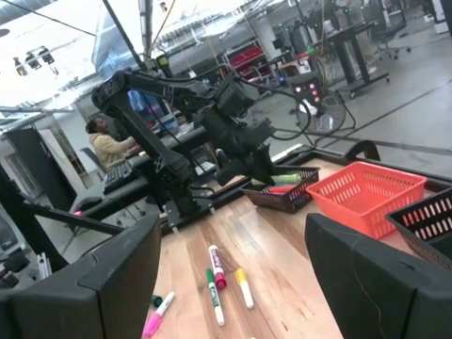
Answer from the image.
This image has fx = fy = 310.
vertical offset of the pink marker seen at [153, 324] from the tool axis in the gripper's frame? Answer in centimetres. Number only. Positive means up.
-33.1
How far does the TCP still need to travel forward to reach the level of the pink marker seen at [153, 324]? Answer in centimetres. Number only.
26.0
Is the pink marker seen at [153, 324] on the gripper's right or left side?
left
